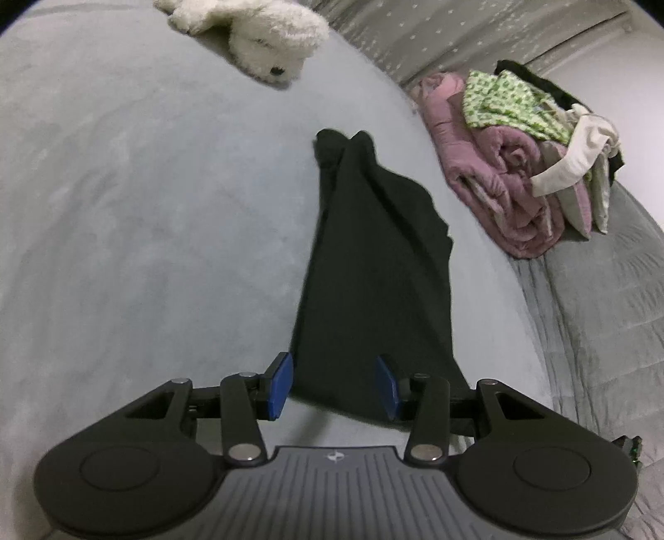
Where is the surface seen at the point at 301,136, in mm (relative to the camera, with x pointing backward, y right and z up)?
(-338, -40, 180)

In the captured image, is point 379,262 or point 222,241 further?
point 379,262

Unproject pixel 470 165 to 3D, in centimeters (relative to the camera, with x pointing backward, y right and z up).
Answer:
(-76.3, 38.3, 34.1)

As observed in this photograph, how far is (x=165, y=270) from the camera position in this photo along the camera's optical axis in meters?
0.160

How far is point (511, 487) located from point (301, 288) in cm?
20.3

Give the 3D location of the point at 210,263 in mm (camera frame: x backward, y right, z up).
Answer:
(-185, -79, 15)

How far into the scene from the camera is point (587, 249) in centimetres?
84.1

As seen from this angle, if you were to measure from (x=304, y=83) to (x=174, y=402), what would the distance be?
50.8 cm

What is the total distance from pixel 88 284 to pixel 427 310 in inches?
12.38

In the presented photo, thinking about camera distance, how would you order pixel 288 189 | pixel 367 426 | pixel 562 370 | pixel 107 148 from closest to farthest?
pixel 107 148 → pixel 367 426 → pixel 288 189 → pixel 562 370

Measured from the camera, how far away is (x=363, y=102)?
0.604 m

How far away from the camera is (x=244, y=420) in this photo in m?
0.072

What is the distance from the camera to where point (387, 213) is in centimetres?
35.8

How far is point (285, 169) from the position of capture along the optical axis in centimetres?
28.6

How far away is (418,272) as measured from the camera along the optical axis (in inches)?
13.99

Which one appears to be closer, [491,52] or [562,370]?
[562,370]

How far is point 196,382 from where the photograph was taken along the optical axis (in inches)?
5.78

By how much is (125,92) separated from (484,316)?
1.998ft

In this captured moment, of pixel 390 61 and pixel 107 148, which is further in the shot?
pixel 390 61

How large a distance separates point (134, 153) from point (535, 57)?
2660 mm

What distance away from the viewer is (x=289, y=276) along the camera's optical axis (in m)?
0.230

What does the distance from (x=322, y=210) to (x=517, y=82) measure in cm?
110.1

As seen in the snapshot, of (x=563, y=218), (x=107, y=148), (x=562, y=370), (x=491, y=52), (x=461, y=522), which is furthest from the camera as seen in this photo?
(x=491, y=52)
